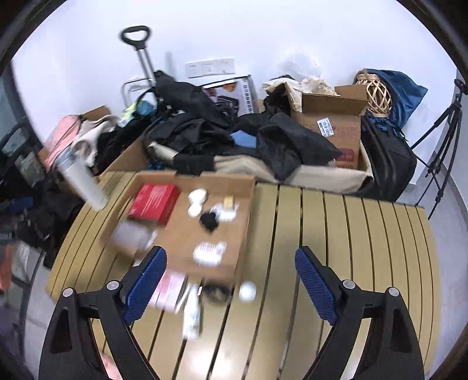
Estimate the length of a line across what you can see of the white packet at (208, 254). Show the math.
Physical size ~ 6.3 cm
Opposite edges: (192, 254), (223, 254)
Apparent size = 223 - 192 = 31 px
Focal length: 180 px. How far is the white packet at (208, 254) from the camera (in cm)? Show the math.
Distance = focal length * physical size / apparent size = 180 * 6.3 / 31 = 36.6 cm
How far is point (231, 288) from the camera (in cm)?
29.4
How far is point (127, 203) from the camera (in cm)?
46.8
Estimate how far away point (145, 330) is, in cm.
25.2
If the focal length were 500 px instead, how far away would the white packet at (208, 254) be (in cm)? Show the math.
Distance = focal length * physical size / apparent size = 500 * 6.3 / 31 = 101.6 cm
